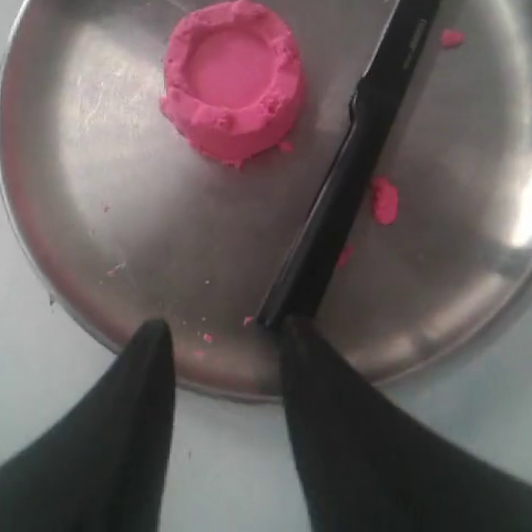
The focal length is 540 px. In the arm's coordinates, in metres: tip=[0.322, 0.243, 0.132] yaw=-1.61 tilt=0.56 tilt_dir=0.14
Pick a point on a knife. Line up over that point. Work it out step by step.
Knife: at (298, 288)
Spot straight below the gripper: (239, 364)
Offset right in the picture ≈ 0.025 m
Offset up in the picture ≈ 0.032 m
Picture right, in the arm's axes = (cos(yaw), sin(yaw)) = (cos(-1.61), sin(-1.61)) = (-0.039, -0.999)
Picture up, in the arm's axes = (-sin(yaw), cos(yaw)) = (0.999, -0.039)
Move = offset right × picture right + offset up × picture up = 0.025 × (-0.039, -0.999) + 0.032 × (0.999, -0.039) = (0.031, -0.026) m
Target = tip + move = (0.322, 0.243) + (0.031, -0.026) = (0.353, 0.217) m
Length of the move = √(0.031² + (-0.026)²) = 0.040 m
Lined up to begin with (within 0.02 m)? 0.040 ≥ 0.02, so no
